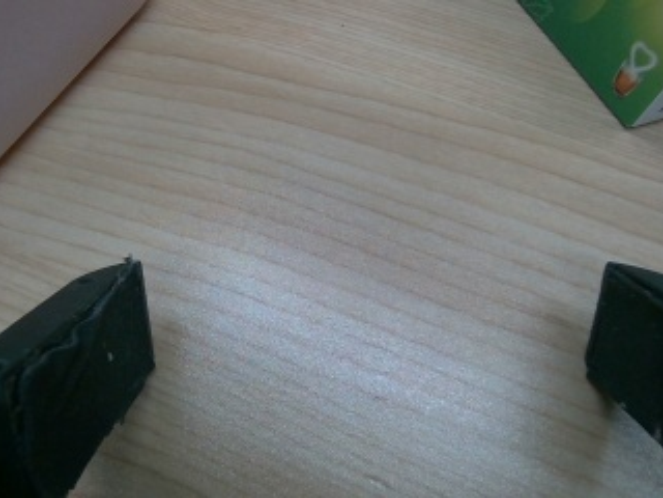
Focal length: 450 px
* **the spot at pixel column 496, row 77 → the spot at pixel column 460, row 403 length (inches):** 3.8
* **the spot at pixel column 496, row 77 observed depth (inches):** 5.3
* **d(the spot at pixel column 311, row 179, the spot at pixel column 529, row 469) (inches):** 3.2
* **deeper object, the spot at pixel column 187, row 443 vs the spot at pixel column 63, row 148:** spot at pixel column 63, row 148
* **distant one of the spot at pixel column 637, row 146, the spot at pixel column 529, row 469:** spot at pixel column 637, row 146
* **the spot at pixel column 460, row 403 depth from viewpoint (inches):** 3.7
